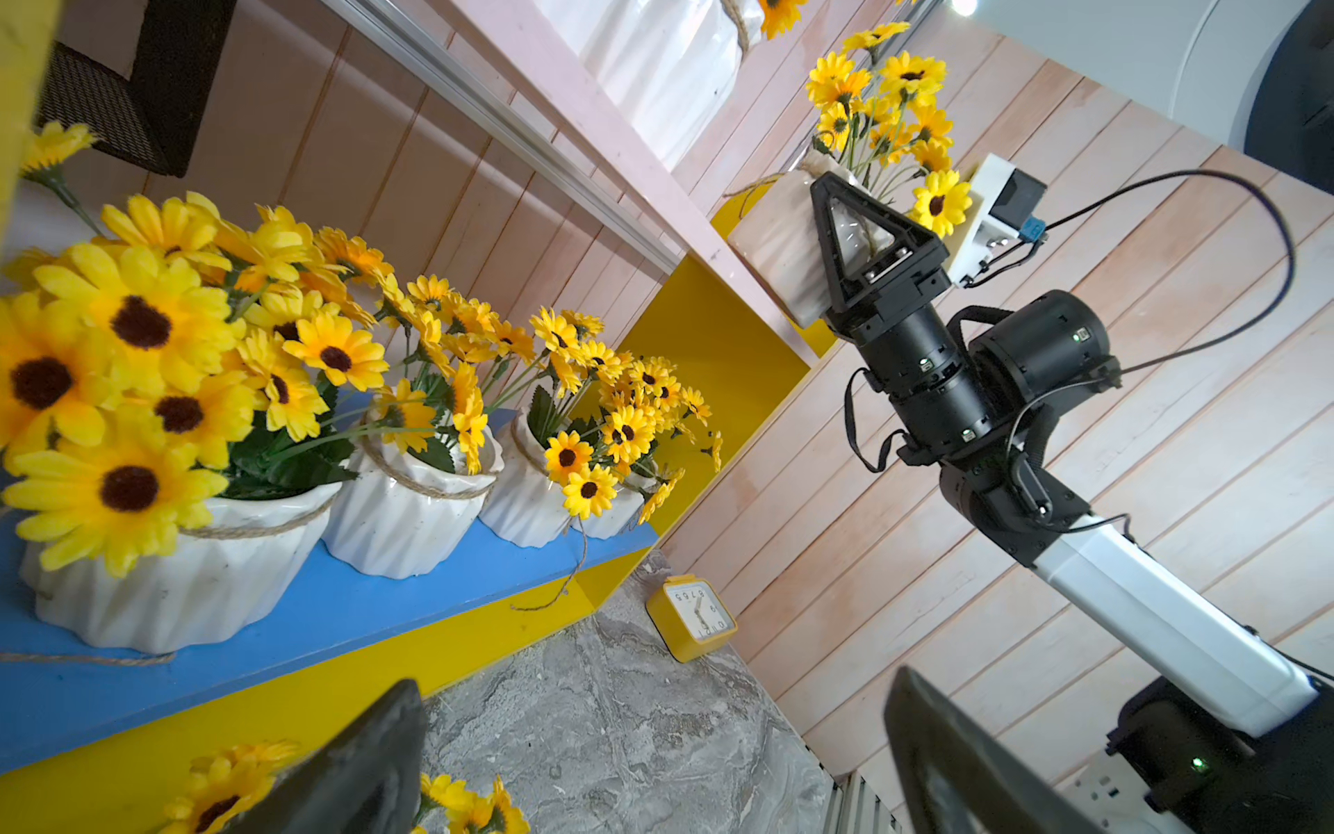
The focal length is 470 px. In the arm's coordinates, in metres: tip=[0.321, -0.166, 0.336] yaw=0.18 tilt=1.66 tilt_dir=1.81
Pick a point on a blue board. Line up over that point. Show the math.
Blue board: pixel (344, 623)
Going straight down, the gripper lands: below the image
Error right in the image ≈ -0.075 m
Error up in the image ≈ 0.128 m
Image right, in the arm's axes = (cos(yaw), sin(yaw)) = (cos(0.18), sin(0.18)) = (0.984, 0.179)
Image up, in the arm's axes = (-sin(yaw), cos(yaw)) = (-0.179, 0.984)
Move = error right * image right + error up * image up = -0.075 * (0.984, 0.179) + 0.128 * (-0.179, 0.984) = (-0.097, 0.113) m
Goal = tip + move = (0.321, -0.166) + (-0.097, 0.113) = (0.224, -0.053) m
Distance to move = sqrt((-0.097)^2 + 0.113^2) = 0.149 m
Already lined up (within 0.02 m)? 0.149 >= 0.02, so no
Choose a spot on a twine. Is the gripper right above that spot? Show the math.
Twine: pixel (391, 470)
Going straight down, the gripper lands: below the image
Error right in the image ≈ -0.097 m
Error up in the image ≈ 0.157 m
Image right, in the arm's axes = (cos(yaw), sin(yaw)) = (cos(0.18), sin(0.18)) = (0.984, 0.179)
Image up, in the arm's axes = (-sin(yaw), cos(yaw)) = (-0.179, 0.984)
Move = error right * image right + error up * image up = -0.097 * (0.984, 0.179) + 0.157 * (-0.179, 0.984) = (-0.124, 0.137) m
Goal = tip + move = (0.321, -0.166) + (-0.124, 0.137) = (0.197, -0.029) m
Distance to move = sqrt((-0.124)^2 + 0.137^2) = 0.185 m
Lined up (within 0.02 m)? 0.185 >= 0.02, so no
